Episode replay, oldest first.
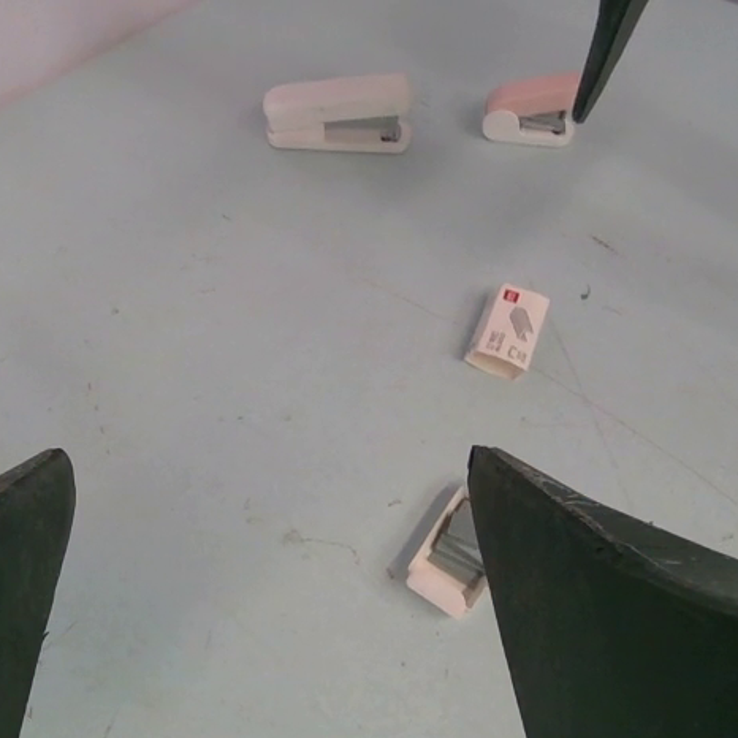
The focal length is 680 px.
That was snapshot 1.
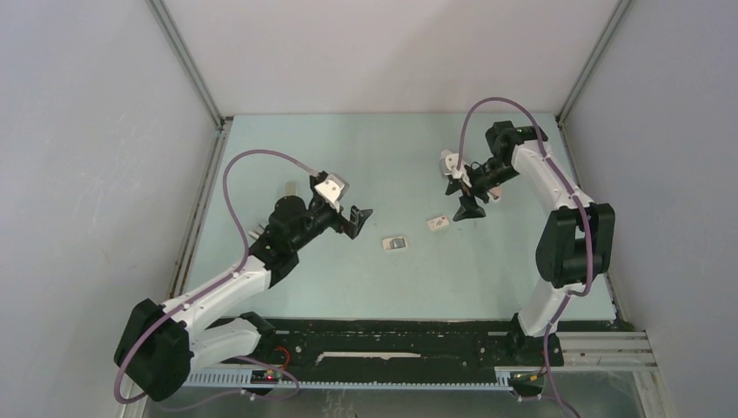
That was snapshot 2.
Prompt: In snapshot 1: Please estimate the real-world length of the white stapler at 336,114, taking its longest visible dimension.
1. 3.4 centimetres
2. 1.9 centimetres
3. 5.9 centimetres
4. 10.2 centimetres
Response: 4. 10.2 centimetres

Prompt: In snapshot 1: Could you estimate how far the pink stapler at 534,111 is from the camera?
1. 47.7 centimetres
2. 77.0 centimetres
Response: 1. 47.7 centimetres

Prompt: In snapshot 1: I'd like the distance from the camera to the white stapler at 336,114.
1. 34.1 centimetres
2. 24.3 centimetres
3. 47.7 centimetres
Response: 3. 47.7 centimetres

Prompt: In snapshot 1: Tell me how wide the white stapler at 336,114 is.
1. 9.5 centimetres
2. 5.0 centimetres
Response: 2. 5.0 centimetres

